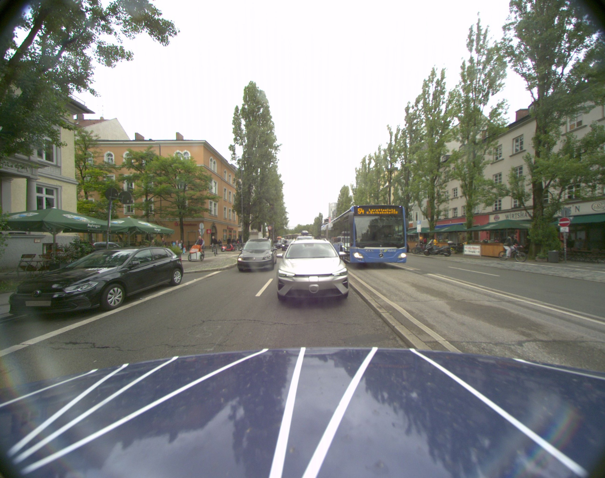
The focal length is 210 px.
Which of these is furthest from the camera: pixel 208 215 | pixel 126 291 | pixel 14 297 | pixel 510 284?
pixel 208 215

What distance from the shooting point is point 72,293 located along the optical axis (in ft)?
14.1

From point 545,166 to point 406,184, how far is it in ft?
75.7

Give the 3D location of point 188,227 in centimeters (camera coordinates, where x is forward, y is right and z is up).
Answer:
(3323, -1795, 211)

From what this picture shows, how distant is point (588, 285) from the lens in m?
7.76

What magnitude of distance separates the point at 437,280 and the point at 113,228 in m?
14.3

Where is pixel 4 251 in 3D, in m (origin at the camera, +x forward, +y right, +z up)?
(6.75, -9.52, -0.31)

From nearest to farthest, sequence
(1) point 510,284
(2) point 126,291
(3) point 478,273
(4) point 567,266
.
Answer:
(2) point 126,291, (1) point 510,284, (3) point 478,273, (4) point 567,266

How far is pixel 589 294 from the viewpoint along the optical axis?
251 inches

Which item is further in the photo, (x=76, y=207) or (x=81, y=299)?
(x=76, y=207)

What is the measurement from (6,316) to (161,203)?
3435cm

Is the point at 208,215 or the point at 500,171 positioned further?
the point at 208,215

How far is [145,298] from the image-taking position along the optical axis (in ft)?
21.1

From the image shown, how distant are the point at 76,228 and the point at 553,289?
1763 centimetres

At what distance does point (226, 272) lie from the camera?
11174 millimetres

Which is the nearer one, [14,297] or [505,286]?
[14,297]

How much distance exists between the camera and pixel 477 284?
25.0 feet

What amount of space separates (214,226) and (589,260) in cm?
4260

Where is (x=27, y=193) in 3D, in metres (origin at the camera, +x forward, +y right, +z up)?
(11.19, -14.56, 2.52)

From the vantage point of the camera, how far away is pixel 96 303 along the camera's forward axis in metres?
4.62

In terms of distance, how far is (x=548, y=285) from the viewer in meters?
7.48

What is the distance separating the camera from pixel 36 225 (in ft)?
24.2

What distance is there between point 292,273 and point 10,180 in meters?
17.2
